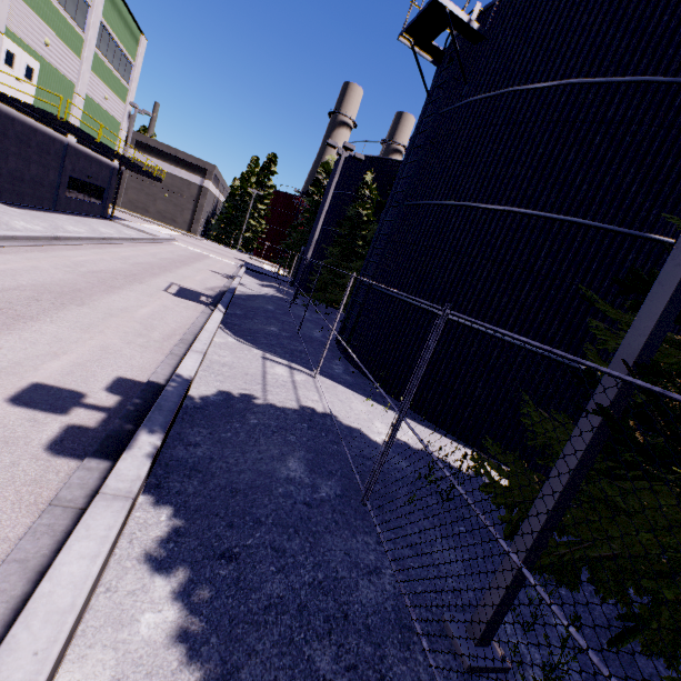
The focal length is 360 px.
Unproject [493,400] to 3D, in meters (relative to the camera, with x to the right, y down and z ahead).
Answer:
(3.94, 1.54, 9.13)

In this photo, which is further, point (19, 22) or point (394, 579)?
point (19, 22)

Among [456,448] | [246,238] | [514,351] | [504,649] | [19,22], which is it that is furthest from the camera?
[246,238]

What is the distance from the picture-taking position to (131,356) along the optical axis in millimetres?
7493

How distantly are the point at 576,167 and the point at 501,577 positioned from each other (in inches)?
355

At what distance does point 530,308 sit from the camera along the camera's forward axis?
28.8ft

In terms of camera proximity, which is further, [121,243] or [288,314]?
[121,243]

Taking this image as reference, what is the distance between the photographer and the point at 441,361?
10052 millimetres

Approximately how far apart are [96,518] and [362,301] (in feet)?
34.3

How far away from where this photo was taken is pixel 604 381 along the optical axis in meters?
3.13

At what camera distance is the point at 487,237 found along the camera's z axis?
9601 mm

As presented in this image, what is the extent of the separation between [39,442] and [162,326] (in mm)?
6151

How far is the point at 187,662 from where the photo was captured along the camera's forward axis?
9.36ft

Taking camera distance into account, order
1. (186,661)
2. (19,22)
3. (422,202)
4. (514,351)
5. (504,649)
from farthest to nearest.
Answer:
(19,22) > (422,202) > (514,351) > (504,649) > (186,661)

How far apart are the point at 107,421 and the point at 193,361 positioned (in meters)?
2.63

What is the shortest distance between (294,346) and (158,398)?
22.8ft

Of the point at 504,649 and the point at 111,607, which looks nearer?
the point at 111,607

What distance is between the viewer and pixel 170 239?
3546 cm

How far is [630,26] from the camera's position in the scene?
26.3 ft

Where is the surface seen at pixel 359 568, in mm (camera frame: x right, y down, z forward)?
(218, 2635, 4077)

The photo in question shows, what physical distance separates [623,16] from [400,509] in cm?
1160

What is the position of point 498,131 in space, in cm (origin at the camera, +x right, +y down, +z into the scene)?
(431, -570, 980)

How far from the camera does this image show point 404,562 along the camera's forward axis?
14.5 feet
